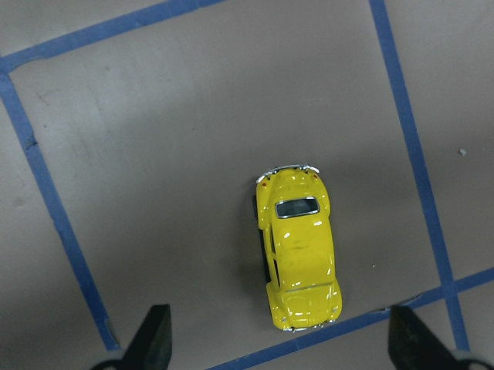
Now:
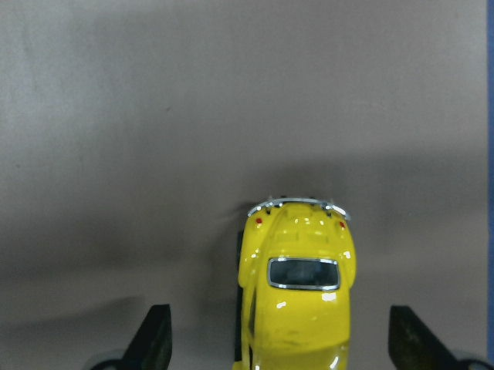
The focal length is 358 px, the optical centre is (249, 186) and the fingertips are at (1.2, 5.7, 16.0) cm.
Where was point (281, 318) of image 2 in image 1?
[289, 235]
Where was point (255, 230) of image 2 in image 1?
[263, 190]
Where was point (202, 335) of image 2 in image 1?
[242, 269]
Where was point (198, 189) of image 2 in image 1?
[221, 174]
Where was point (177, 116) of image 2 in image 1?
[199, 128]
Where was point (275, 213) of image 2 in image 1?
[273, 178]
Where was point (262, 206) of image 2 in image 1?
[264, 175]
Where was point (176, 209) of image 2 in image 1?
[209, 190]
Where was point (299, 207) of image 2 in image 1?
[287, 171]
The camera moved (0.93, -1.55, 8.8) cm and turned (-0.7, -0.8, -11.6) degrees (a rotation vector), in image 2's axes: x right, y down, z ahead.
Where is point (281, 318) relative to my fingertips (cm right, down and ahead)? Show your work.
Match in image 1: (289, 235)
Lens distortion: small
Corrected for the turn = (289, 235) rotated by (0.7, 0.8, 11.6) degrees = (284, 238)
Disparity in y = 238 - 318 = -80 px
Pixels from centre = 238 - 186 = 52 px
Depth = (focal length × move down - pixels from centre × move ahead) / disparity = (358 × (-1.55) - 52 × 8.8) / (-80) = (-554.9 - 457.6) / (-80) = -1012.5 / (-80) = 12.7 cm
Right of the camera = (x - centre x) × depth / focal length = (281 - 249) × 12.7 / 358 = 1.1 cm
Down from the camera = (y - centre y) × depth / focal length = (318 - 186) × 12.7 / 358 = 4.7 cm
Offset = (right, down, depth) - fingertips = (1.1, 4.7, 12.7) - (1.2, 5.7, 16.0) = (-0.1, -1.0, -3.3) cm
Would closing now pinch that exact spot? maybe
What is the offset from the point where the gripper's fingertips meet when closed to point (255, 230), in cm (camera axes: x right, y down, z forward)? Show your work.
Match in image 1: (263, 190)
Lens distortion: small
Corrected for the turn = (263, 190) rotated by (0.7, 0.8, 11.6) degrees = (267, 189)
Disparity in y = 189 - 230 = -41 px
Pixels from centre = 189 - 186 = 3 px
Depth = (focal length × move down - pixels from centre × move ahead) / disparity = (358 × (-1.55) - 3 × 8.8) / (-41) = (-554.9 - 26.4) / (-41) = -581.3 / (-41) = 14.2 cm
Right of the camera = (x - centre x) × depth / focal length = (255 - 249) × 14.2 / 358 = 0.2 cm
Down from the camera = (y - centre y) × depth / focal length = (230 - 186) × 14.2 / 358 = 1.7 cm
Offset = (right, down, depth) - fingertips = (0.2, 1.7, 14.2) - (1.2, 5.7, 16.0) = (-1.0, -4.0, -1.8) cm
Would closing now pinch that exact spot? no
